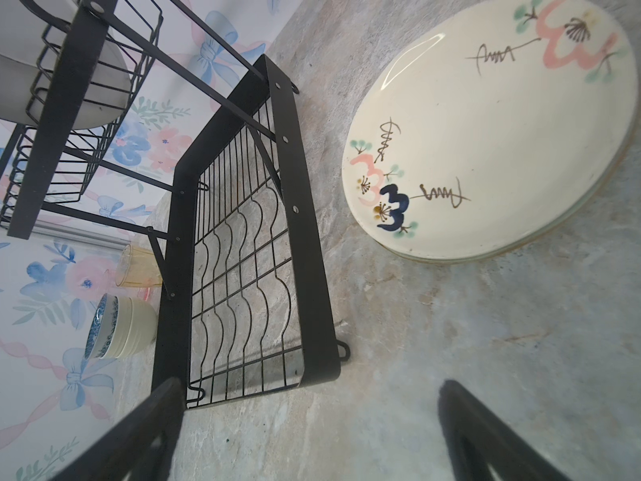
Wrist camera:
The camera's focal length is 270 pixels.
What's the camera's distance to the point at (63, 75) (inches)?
6.6 inches.
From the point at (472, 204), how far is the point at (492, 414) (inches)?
6.3 inches.
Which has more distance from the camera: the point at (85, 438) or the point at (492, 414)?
The point at (85, 438).
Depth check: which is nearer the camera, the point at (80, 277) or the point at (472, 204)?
The point at (472, 204).
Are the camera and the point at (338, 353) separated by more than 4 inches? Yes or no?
Yes.
